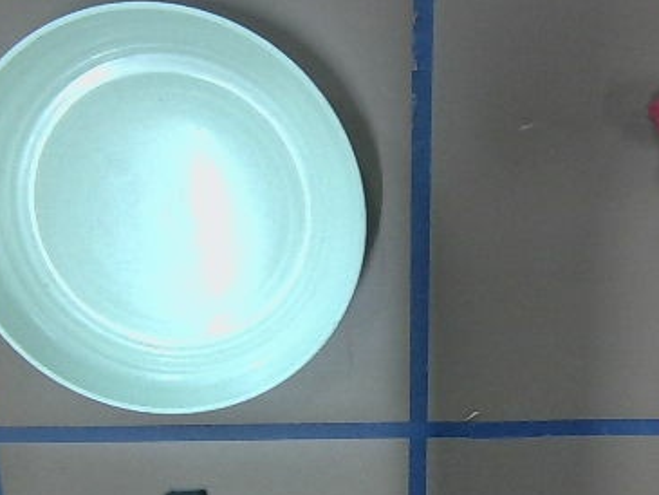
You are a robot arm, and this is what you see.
> At what distance from the camera does the point at <239, 441> appear (cm)?
About 46.5 cm.
> camera to the point at <511, 456> distance pls
(Unit: cm)
About 45.5 cm.
> Let me check the distance from the point at <183, 369> to the point at <511, 456>. (Unit: cm)
About 18.4 cm.
> how far the point at <277, 338> from the point at <625, 311>
(Unit: cm)
About 18.1 cm.
> How far is the point at <529, 309> located from the point at <239, 441> (cm)?
About 17.4 cm.
